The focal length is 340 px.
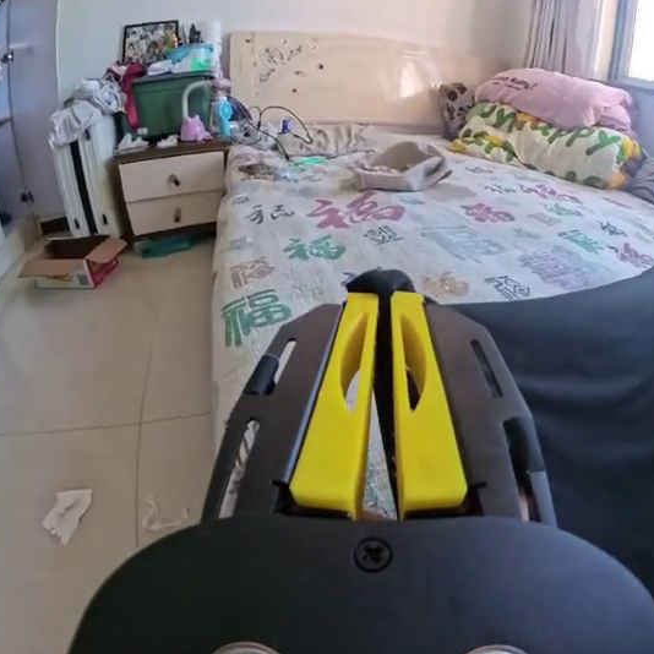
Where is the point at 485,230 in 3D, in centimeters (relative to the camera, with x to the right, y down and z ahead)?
(36.7, -22.0, 71.6)

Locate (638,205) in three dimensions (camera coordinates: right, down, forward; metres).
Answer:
(1.348, -0.499, 1.015)

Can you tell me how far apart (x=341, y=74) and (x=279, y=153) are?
1.044 m

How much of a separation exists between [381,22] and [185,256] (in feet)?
6.687

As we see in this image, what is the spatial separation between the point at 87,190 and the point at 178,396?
1.333 meters

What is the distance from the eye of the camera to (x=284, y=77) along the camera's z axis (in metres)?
1.838

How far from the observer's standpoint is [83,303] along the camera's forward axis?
143.5 cm

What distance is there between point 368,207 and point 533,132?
4.396 feet

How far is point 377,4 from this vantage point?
1.655m

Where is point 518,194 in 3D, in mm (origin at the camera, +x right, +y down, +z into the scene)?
(624, -429, 946)

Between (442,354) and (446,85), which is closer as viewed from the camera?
(442,354)

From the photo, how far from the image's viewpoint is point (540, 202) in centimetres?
88.3

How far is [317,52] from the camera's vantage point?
1.782m

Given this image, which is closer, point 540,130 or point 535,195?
point 535,195

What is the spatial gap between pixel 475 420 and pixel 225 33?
8.208 ft

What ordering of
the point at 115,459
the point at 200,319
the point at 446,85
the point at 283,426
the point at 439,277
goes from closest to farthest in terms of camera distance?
the point at 283,426 → the point at 439,277 → the point at 115,459 → the point at 200,319 → the point at 446,85

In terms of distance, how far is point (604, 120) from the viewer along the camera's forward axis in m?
1.170

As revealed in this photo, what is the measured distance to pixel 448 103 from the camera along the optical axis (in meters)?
2.025

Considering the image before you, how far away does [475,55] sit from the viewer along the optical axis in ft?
6.502

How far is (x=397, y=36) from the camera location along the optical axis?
1.831m

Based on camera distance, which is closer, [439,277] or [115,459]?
[439,277]

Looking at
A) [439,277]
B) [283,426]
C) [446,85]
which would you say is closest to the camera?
[283,426]

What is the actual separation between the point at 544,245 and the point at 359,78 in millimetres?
2025
